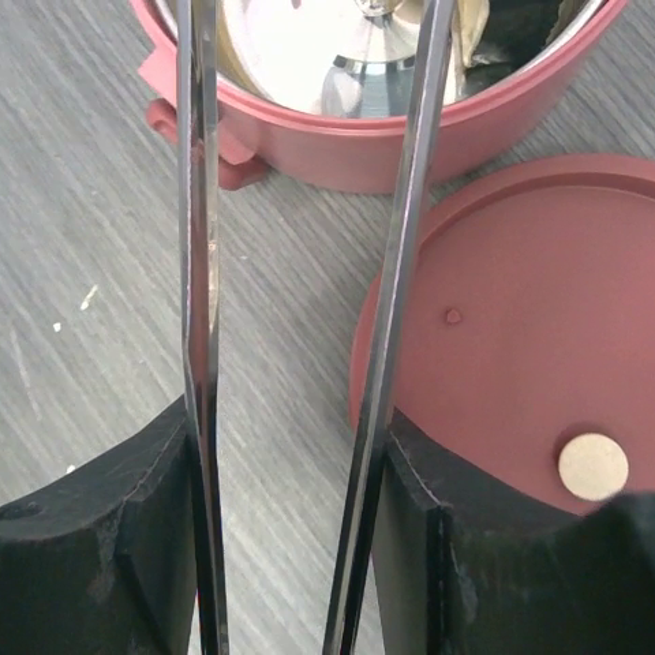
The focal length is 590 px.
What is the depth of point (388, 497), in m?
0.099
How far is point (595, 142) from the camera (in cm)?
19.6
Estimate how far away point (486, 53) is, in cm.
17.9
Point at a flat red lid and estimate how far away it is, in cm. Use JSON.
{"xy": [614, 302], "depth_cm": 19.1}
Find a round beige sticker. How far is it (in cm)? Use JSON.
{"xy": [594, 466], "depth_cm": 18.7}
